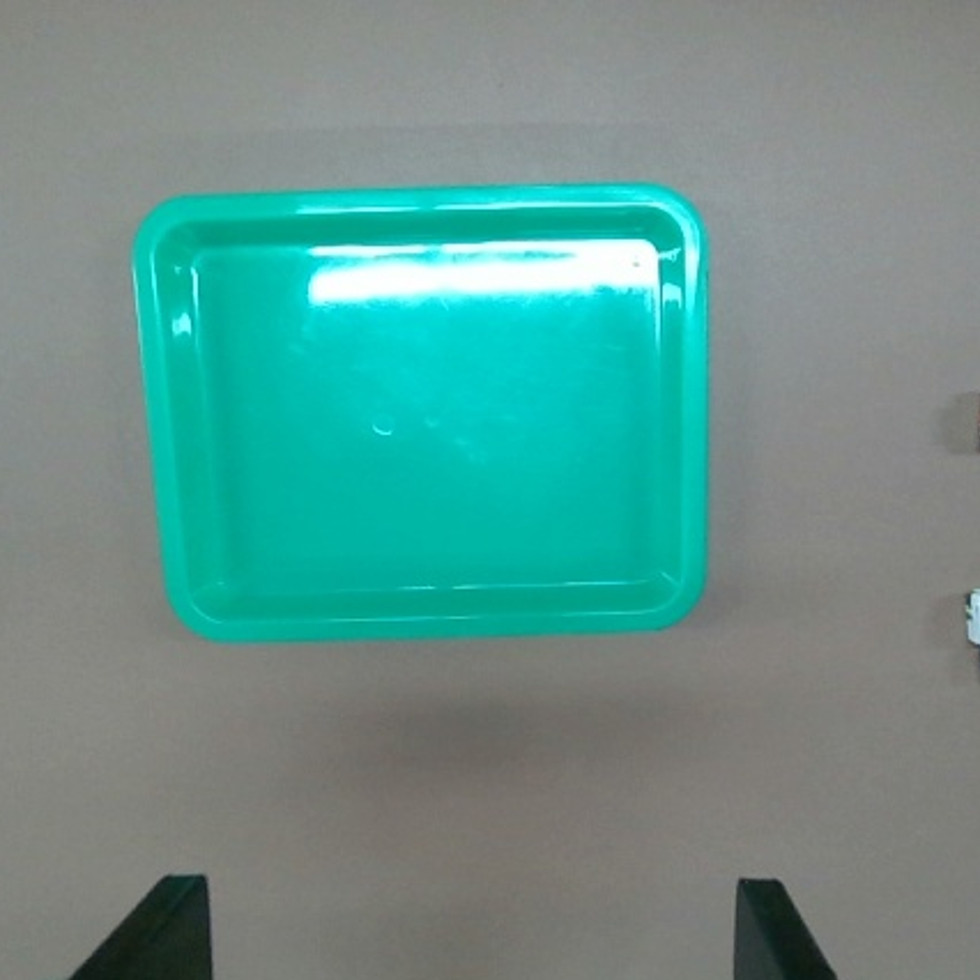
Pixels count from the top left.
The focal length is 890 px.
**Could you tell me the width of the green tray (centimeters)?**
Approximately 33.2 cm

